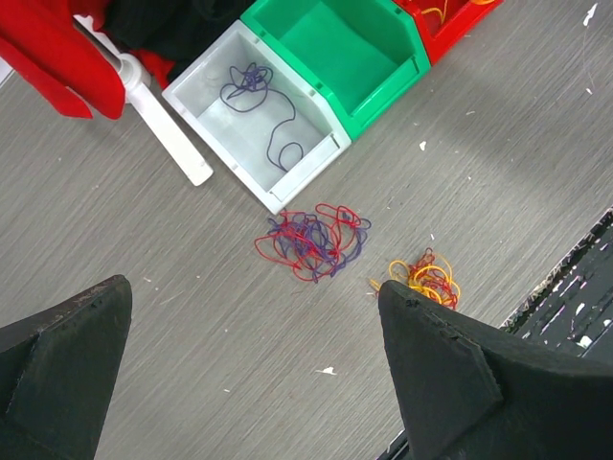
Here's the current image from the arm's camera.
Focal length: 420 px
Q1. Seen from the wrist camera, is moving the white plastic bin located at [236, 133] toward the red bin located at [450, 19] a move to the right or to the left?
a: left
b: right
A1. b

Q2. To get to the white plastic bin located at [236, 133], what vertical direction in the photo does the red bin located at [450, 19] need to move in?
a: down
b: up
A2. a

